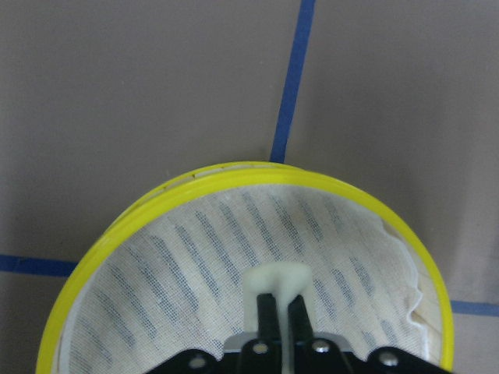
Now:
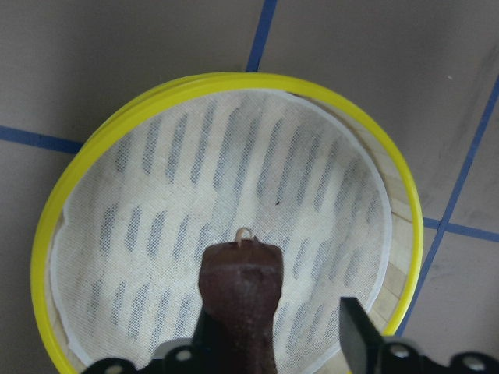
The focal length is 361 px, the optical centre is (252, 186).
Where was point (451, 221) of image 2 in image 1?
out of view
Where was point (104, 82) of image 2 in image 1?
[100, 185]
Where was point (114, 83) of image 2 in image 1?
[111, 185]
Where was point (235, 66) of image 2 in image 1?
[258, 149]
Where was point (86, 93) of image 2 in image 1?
[77, 201]
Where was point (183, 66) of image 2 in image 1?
[195, 156]
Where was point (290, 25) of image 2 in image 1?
[320, 95]
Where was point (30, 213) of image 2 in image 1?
[11, 356]
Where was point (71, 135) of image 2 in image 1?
[59, 253]
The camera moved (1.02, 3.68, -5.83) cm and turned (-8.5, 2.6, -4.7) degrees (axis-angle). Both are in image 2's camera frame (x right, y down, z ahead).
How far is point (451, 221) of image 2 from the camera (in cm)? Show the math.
In image 1: out of view, so can't triangulate
Estimated depth: about 38.2 cm
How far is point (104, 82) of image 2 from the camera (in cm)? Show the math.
In image 1: (100, 185)
Lens distortion: small
Without the rotation = (100, 185) rotated by (8.5, -2.6, 4.7) degrees = (81, 117)
Parallax in y = 117 - 82 = 35 px
Pixels from centre = 117 - 186 = -69 px
Depth = (focal length * move down - pixels from centre * move ahead) / parallax = (361 * 3.68 - (-69) * (-5.83)) / 35 = (1328.48 - 402.27) / 35 = 926.21 / 35 = 26.5 cm
